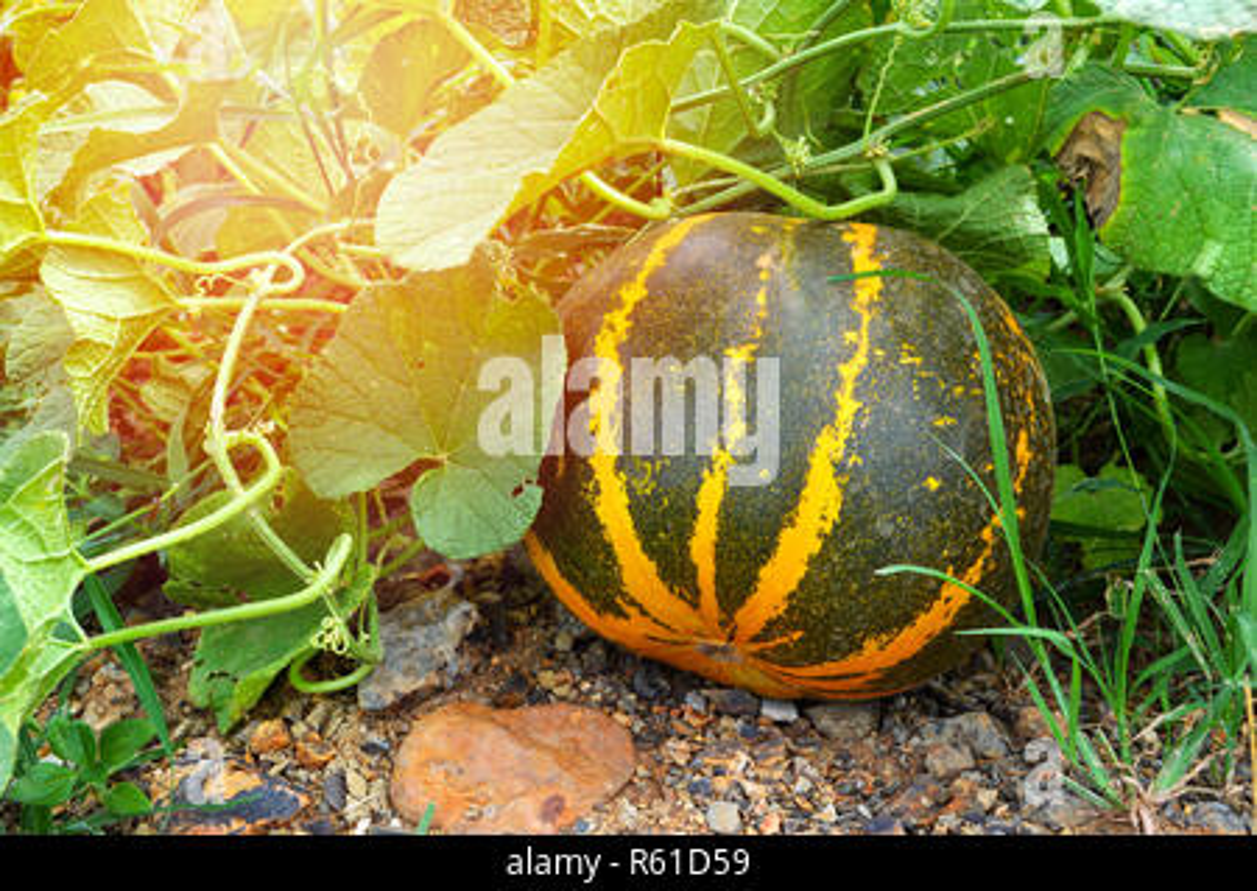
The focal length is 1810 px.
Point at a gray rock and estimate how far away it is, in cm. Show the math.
Pixel: (417, 649)
Opposite edges: (367, 710), (462, 599)
Span in pixels = sqrt((462 - 367)**2 + (710 - 599)**2) = 146 px
Physical span ~ 6.5 cm
Depth = focal length * physical span / span in pixels = 1810 * 6.5 / 146 = 80.6 cm
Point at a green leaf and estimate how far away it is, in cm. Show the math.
Pixel: (434, 403)
Opposite edges: (420, 534), (456, 269)
Span in pixels = sqrt((456 - 420)**2 + (534 - 269)**2) = 267 px
Physical span ~ 10.9 cm
Depth = focal length * physical span / span in pixels = 1810 * 10.9 / 267 = 73.9 cm
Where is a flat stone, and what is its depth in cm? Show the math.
Pixel: (509, 766)
Opposite edges: (392, 777), (635, 758)
Span in pixels = sqrt((635 - 392)**2 + (777 - 758)**2) = 244 px
Physical span ~ 10.0 cm
Depth = focal length * physical span / span in pixels = 1810 * 10.0 / 244 = 74.2 cm
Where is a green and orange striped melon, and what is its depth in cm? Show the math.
Pixel: (828, 476)
Opposite edges: (571, 604), (1012, 319)
Span in pixels = sqrt((1012 - 571)**2 + (604 - 319)**2) = 525 px
Physical span ~ 21.1 cm
Depth = focal length * physical span / span in pixels = 1810 * 21.1 / 525 = 72.7 cm
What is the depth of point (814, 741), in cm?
78.4
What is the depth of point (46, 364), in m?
0.793
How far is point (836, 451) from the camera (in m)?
0.709
